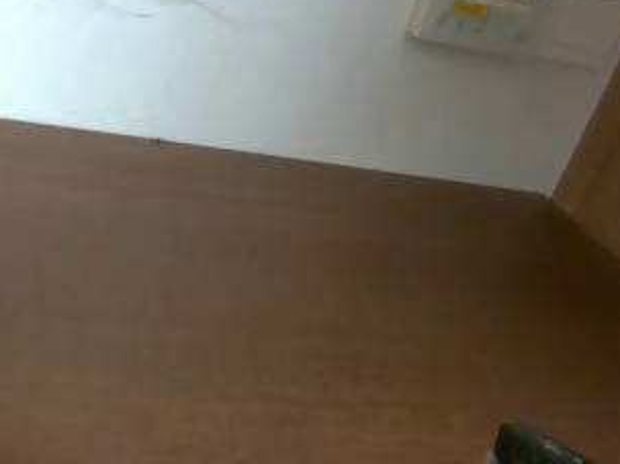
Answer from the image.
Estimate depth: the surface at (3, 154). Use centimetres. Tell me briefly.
Estimated at 50.4cm.

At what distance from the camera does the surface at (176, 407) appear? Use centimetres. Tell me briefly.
33.6cm from the camera.

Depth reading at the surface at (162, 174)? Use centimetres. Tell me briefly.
I'd say 56.1cm.

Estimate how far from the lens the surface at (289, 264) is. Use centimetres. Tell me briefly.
Approximately 49.6cm.

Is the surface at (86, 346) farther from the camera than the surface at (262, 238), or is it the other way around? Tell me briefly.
The surface at (262, 238), by depth.

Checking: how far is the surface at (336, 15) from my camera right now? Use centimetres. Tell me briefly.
It's roughly 61.5cm from the lens.

